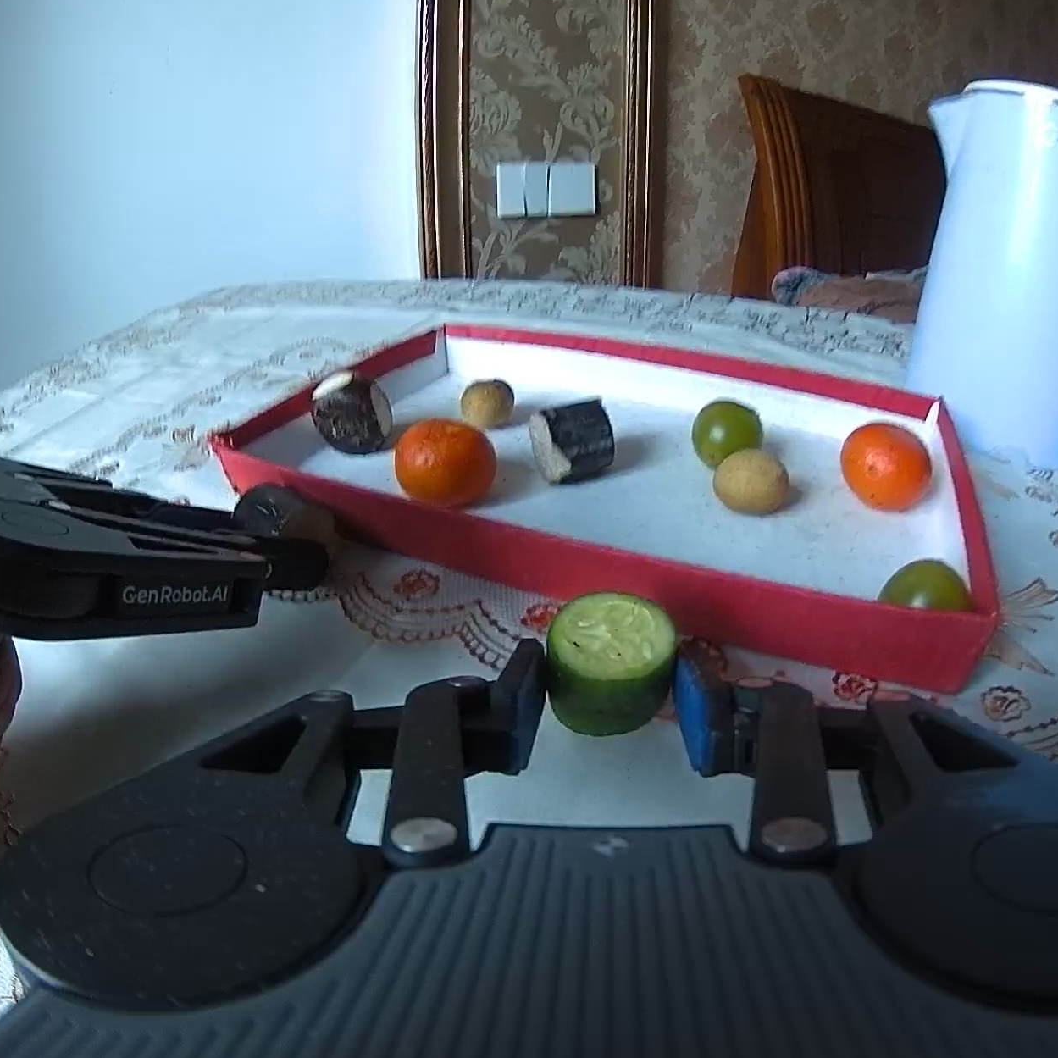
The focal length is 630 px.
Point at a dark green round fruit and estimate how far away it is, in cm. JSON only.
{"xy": [728, 428], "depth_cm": 28.2}
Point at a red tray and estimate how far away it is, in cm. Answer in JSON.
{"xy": [785, 592], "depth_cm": 17.7}
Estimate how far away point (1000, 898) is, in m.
0.041
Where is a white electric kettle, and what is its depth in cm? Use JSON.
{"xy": [1025, 351], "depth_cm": 30.8}
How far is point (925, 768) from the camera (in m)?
0.065
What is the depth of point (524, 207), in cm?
96.7
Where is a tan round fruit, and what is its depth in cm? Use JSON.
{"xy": [747, 481], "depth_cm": 25.4}
